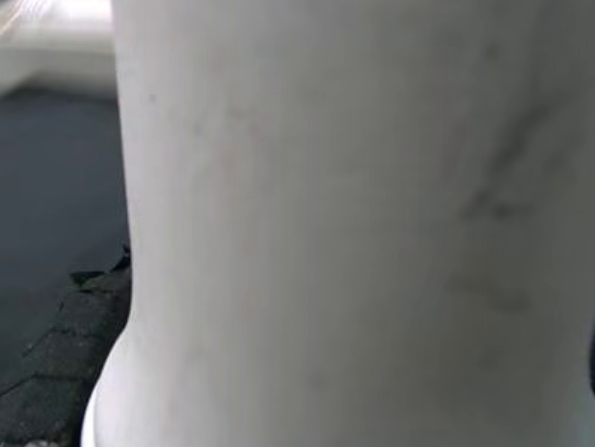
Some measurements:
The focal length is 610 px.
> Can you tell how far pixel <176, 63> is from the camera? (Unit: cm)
Looking through the camera, pixel <176, 63> is about 5.3 cm away.
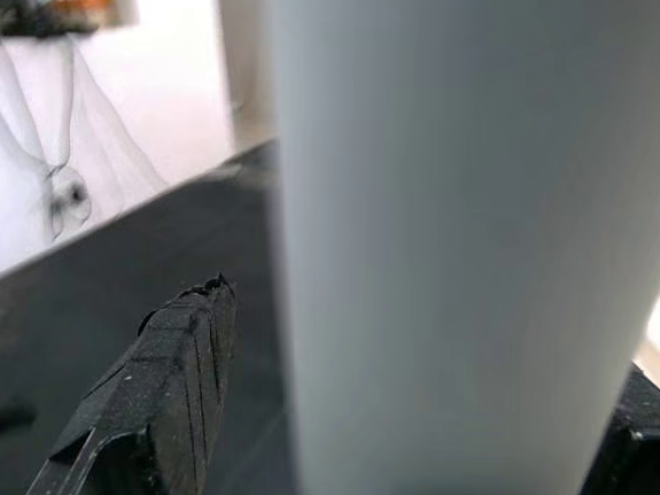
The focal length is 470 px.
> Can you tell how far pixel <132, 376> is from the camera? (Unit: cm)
Looking through the camera, pixel <132, 376> is about 6.8 cm away.
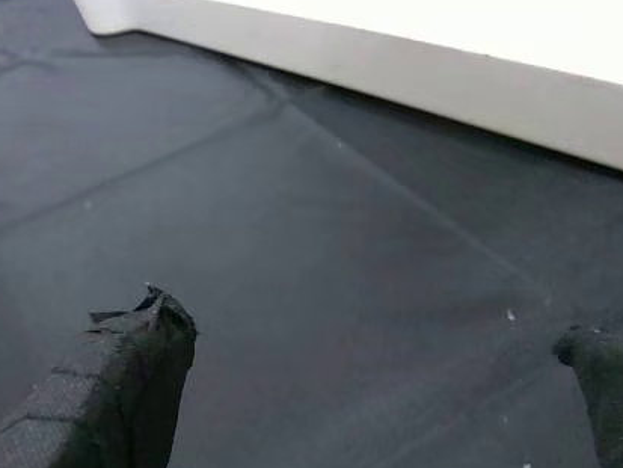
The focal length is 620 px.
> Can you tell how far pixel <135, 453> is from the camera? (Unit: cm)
Looking through the camera, pixel <135, 453> is about 7.9 cm away.
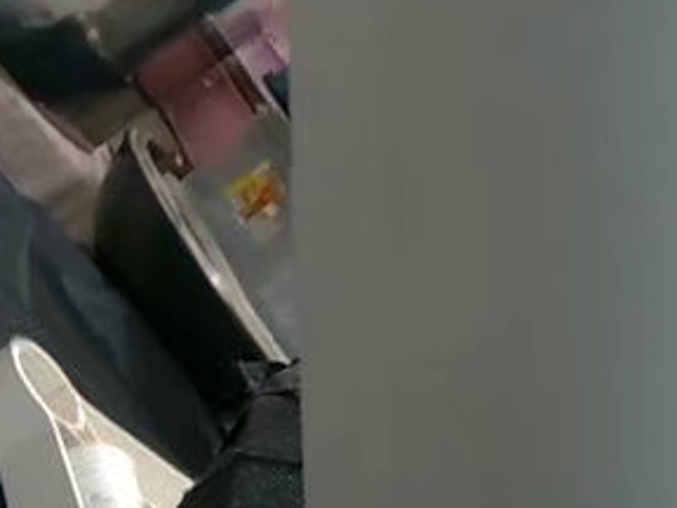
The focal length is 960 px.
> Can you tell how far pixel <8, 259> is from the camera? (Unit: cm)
Looking through the camera, pixel <8, 259> is about 63.7 cm away.
